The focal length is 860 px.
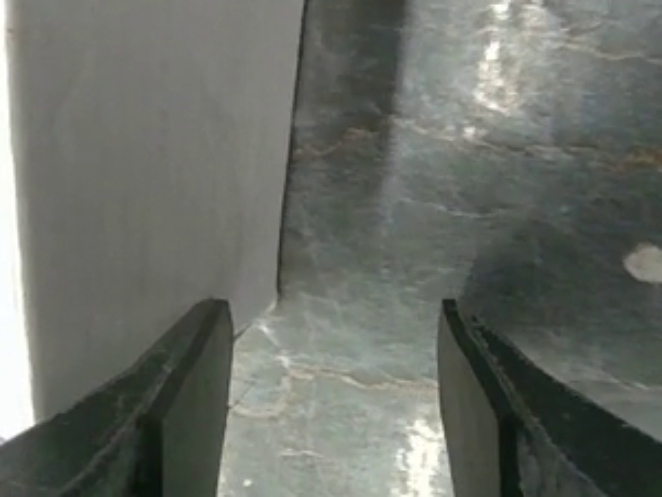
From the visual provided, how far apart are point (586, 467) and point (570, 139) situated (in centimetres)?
6.4

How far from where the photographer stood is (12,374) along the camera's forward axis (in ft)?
0.388

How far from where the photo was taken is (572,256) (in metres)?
0.137

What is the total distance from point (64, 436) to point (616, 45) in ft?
0.294

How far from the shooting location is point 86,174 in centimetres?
11.2

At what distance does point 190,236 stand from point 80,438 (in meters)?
0.054

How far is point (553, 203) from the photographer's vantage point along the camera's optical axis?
0.445 ft

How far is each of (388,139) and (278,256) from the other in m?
0.036

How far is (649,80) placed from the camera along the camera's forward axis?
121mm

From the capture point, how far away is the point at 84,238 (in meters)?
0.116

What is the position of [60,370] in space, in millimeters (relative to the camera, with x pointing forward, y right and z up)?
(121, -37, -17)

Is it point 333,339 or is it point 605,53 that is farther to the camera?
point 333,339

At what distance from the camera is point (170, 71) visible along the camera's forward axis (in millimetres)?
120

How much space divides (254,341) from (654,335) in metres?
0.082

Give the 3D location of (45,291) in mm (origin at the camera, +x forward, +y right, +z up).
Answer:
(113, -37, -5)

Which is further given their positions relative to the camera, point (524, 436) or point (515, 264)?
point (515, 264)

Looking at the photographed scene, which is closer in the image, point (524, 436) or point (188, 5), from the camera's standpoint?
point (524, 436)

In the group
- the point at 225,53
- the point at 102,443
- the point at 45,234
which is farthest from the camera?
the point at 225,53

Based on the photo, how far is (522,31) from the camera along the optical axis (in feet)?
0.419

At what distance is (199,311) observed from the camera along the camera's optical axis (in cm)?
13.6

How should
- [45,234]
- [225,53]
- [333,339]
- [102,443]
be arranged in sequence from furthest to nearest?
[333,339], [225,53], [45,234], [102,443]

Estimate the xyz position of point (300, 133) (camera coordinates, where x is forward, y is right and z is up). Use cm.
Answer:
(15.6, -0.6, 2.1)

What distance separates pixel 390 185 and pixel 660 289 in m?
0.048
